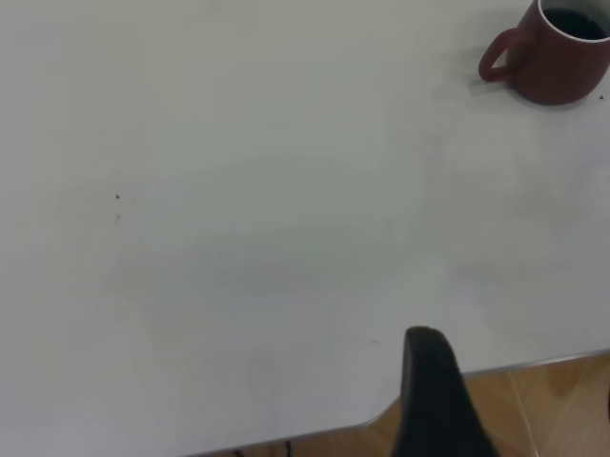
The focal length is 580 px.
How far away from the viewer does the cup seen at [558, 57] sit?
Answer:
0.506 m from the camera.
What distance is the spot at [561, 407] from the camera at?
Answer:
Its depth is about 1.329 m.
Distance between the spot at [212, 112] and the spot at [345, 214] please
Answer:
Straight line: 0.168 m.
distance camera the spot at [120, 383]
Answer:
The depth is 0.459 m.
From this vantage point, how far off is the spot at [380, 311]?
Answer:
Looks like 0.482 m.
How far would I have to move to get from the spot at [168, 392] to the cup seen at [558, 57] in a straight line?
Answer:
0.427 m or so.
